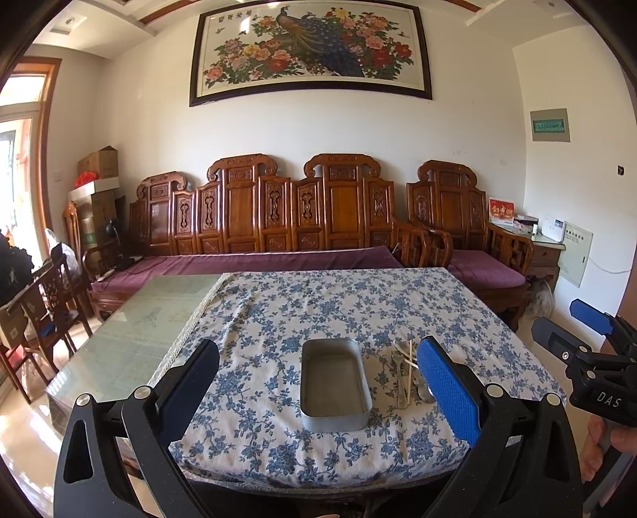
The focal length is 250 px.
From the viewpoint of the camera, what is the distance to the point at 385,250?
61.41 inches

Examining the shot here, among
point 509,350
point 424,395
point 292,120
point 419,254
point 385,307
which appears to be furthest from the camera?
point 292,120

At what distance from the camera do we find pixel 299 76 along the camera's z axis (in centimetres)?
130.6

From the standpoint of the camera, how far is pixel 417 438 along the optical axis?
1.079ft

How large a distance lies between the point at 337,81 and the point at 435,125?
0.779 metres

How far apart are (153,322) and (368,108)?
5.734ft

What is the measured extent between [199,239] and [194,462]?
62.79 inches

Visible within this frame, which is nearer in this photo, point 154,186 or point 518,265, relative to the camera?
point 518,265

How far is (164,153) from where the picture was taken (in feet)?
4.888

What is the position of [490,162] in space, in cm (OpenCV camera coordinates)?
(141.4, -88.7, 149.5)

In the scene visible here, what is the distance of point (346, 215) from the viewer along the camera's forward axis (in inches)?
62.85

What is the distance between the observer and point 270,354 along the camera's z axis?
0.557 metres

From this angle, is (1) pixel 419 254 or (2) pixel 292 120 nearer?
(1) pixel 419 254

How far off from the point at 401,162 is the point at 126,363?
184.8cm

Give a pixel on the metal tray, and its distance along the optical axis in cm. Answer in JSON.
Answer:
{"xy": [335, 385], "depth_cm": 46.4}

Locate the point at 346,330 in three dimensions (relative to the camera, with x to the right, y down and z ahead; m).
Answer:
(0.077, 0.160, 0.640)

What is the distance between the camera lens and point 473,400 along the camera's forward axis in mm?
64

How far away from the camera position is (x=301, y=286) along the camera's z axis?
34.97 inches
